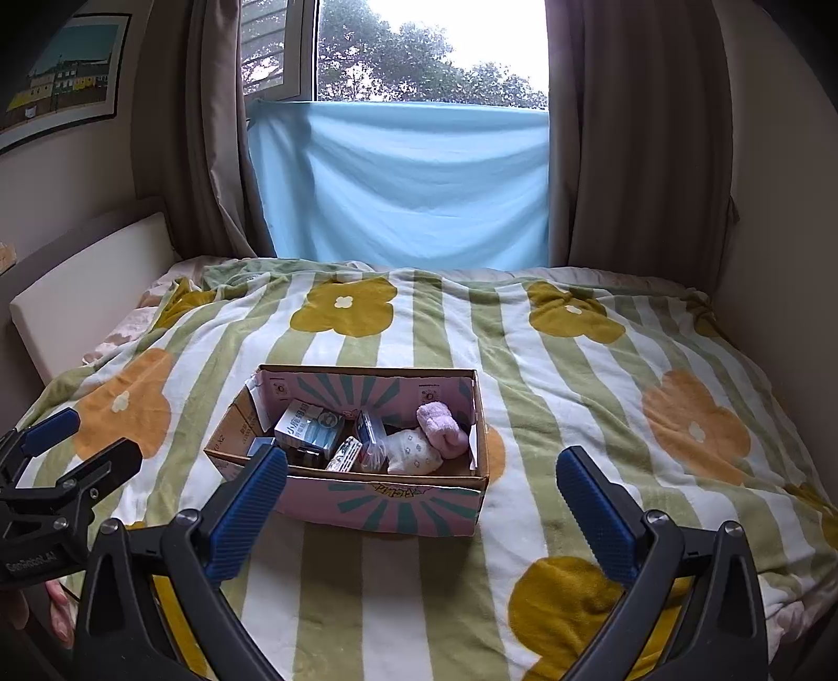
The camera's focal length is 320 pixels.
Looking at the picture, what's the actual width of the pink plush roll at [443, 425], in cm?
It's about 4.1 cm across.

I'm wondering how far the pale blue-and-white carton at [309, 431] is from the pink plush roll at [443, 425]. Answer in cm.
It's about 18.4 cm.

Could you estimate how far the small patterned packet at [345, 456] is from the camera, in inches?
Close to 14.5 in.

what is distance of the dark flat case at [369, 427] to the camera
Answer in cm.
About 39.3 cm.

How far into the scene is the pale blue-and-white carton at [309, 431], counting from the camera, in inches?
Its depth is about 16.3 in.

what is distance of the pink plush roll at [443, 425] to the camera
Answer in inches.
Estimated at 14.7 in.

